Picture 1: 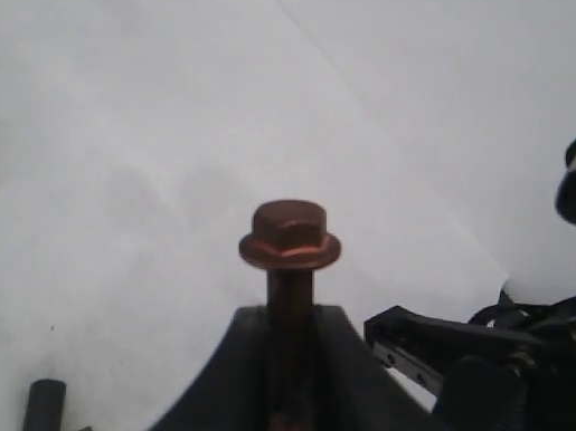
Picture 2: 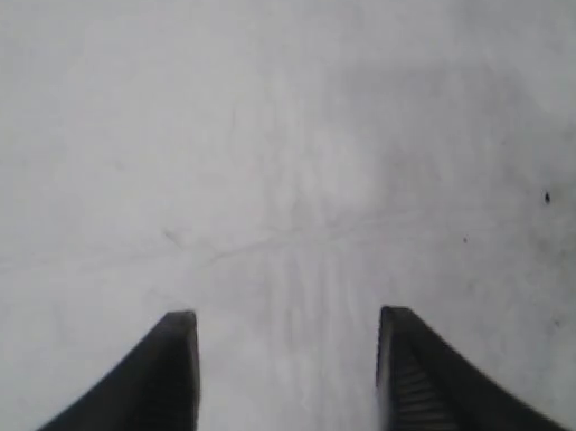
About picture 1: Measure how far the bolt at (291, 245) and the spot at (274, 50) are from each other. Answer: 52.5cm
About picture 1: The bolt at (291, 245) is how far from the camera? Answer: 9.8cm
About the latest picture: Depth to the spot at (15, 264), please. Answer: 24.9cm
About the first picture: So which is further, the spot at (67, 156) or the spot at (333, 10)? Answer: the spot at (333, 10)
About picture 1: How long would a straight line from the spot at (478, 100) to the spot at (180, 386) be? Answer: 42.8cm
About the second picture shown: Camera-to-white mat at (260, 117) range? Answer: 25.3cm
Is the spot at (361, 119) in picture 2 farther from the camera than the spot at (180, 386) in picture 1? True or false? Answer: false
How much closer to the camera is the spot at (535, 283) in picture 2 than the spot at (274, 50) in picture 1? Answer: 36.7cm
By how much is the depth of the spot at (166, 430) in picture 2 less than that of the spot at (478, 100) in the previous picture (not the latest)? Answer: 49.8cm
